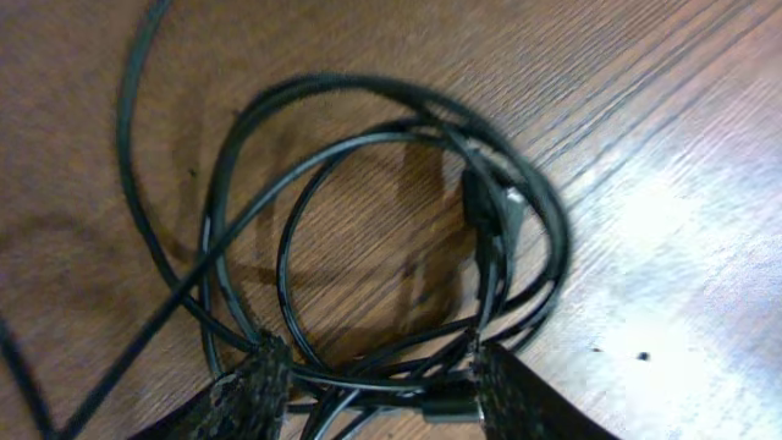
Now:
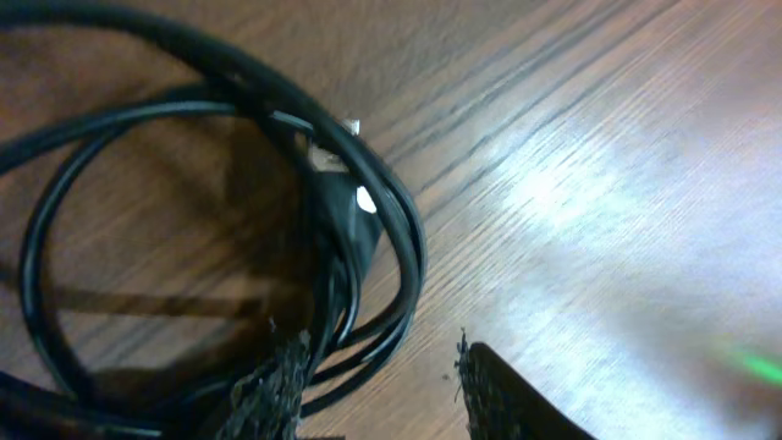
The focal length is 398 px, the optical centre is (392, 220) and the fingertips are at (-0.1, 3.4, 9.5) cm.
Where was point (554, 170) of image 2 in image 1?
[670, 169]
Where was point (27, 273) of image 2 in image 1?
[281, 270]
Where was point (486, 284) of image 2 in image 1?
[622, 267]
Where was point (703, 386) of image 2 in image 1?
out of view
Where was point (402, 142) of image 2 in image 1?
[543, 152]
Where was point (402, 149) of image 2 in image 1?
[544, 158]
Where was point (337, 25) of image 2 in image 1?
[493, 73]
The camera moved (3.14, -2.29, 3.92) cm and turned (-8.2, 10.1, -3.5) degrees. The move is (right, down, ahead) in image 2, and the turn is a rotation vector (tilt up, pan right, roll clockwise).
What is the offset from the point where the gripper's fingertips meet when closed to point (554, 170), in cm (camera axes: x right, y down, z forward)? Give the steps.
In image 1: (670, 169)
Lens distortion: small
With the camera's turn undone = (670, 169) rotated by (8.2, -10.1, 3.5) degrees = (585, 132)
Shift in y = 132 - 170 = -38 px
Pixels from centre = 132 - 220 = -88 px
Depth = (focal length · move down - pixels from centre · move ahead) / shift = (398 · (-2.29) - (-88) · 3.92) / (-38) = (-911.42 - (-344.96)) / (-38) = -566.46 / (-38) = 14.9 cm
Right of the camera = (x - centre x) · depth / focal length = (554 - 392) · 14.9 / 398 = 6.1 cm
Down from the camera = (y - centre y) · depth / focal length = (170 - 220) · 14.9 / 398 = -1.9 cm
From the fingertips = (right, down, depth) - fingertips = (6.1, -1.9, 14.9) - (-0.1, 3.4, 9.5) = (6.2, -5.3, 5.4) cm
Is that point where the fingertips would close? no
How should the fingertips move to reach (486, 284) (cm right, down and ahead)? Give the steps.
In image 1: (622, 267)
Lens distortion: small
With the camera's turn undone = (622, 267) rotated by (8.2, -10.1, 3.5) degrees = (534, 219)
Shift in y = 219 - 284 = -65 px
Pixels from centre = 219 - 220 = -1 px
Depth = (focal length · move down - pixels from centre · move ahead) / shift = (398 · (-2.29) - (-1) · 3.92) / (-65) = (-911.42 - (-3.92)) / (-65) = -907.5 / (-65) = 14.0 cm
Right of the camera = (x - centre x) · depth / focal length = (486 - 392) · 14.0 / 398 = 3.3 cm
Down from the camera = (y - centre y) · depth / focal length = (284 - 220) · 14.0 / 398 = 2.3 cm
From the fingertips = (right, down, depth) - fingertips = (3.3, 2.3, 14.0) - (-0.1, 3.4, 9.5) = (3.4, -1.1, 4.5) cm
Is that point where the fingertips would close? no
